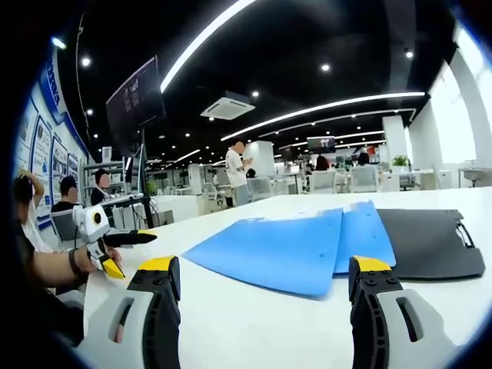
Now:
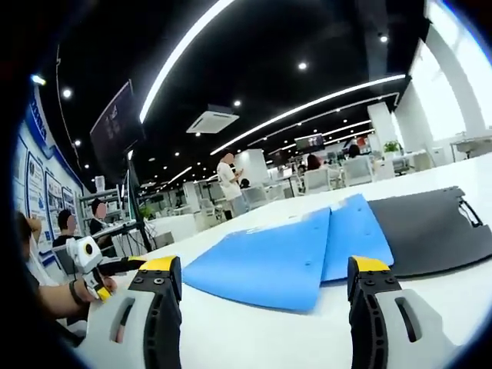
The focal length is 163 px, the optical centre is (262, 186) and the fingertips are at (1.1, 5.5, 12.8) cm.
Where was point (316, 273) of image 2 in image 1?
[329, 265]
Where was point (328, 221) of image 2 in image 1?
[340, 220]
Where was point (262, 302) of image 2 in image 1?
[273, 285]
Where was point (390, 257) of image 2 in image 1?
[392, 259]
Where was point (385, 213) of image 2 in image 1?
[392, 221]
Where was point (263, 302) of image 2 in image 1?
[273, 285]
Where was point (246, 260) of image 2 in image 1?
[258, 246]
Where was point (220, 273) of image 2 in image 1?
[231, 256]
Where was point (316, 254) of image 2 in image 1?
[328, 248]
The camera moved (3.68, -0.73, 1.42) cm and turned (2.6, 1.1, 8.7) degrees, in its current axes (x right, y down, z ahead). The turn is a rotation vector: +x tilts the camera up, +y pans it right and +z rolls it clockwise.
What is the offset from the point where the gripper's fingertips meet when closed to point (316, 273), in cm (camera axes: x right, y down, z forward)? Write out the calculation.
Same point in image 1: (329, 265)
Lens distortion: too large to triangulate
Depth: about 18.1 cm
Right of the camera: about 7.1 cm
Down from the camera: about 11.2 cm
From the fingertips = (right, down, depth) - fingertips = (7.1, 11.2, 18.1) - (1.1, 5.5, 12.8) = (6.0, 5.7, 5.3) cm
Would closing now pinch that exact spot? no
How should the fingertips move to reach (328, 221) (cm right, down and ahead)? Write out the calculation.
Same point in image 1: (340, 220)
Lens distortion: too large to triangulate
Depth: about 28.1 cm
Right of the camera: about 12.3 cm
Down from the camera: about 6.4 cm
From the fingertips = (right, down, depth) - fingertips = (12.3, 6.4, 28.1) - (1.1, 5.5, 12.8) = (11.2, 0.9, 15.3) cm
Would closing now pinch that exact spot? no
